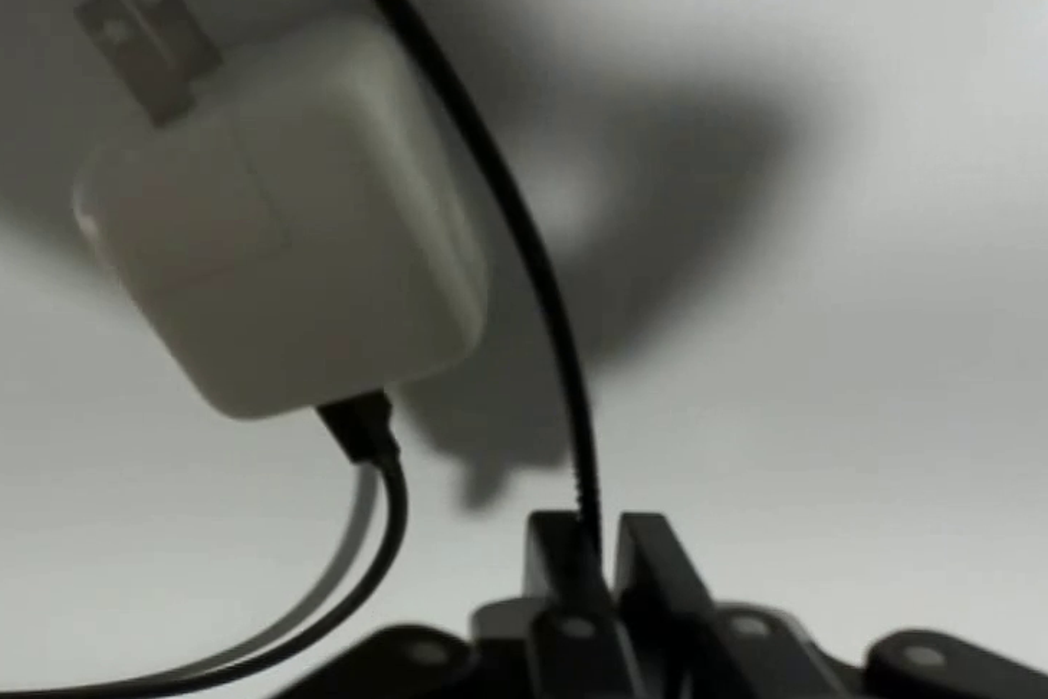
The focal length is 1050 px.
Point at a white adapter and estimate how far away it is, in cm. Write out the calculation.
Location: (275, 219)
Edge pixels: (91, 241), (428, 107)
Size in the image = sqrt((428 - 91)^2 + (241 - 107)^2) = 363 px
Actual size: about 4.8 cm
Depth = focal length * actual size / size in the image = 1050 * 4.8 / 363 = 13.9 cm
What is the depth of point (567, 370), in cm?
16.8
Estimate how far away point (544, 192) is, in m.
0.159
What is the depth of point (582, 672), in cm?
11.7
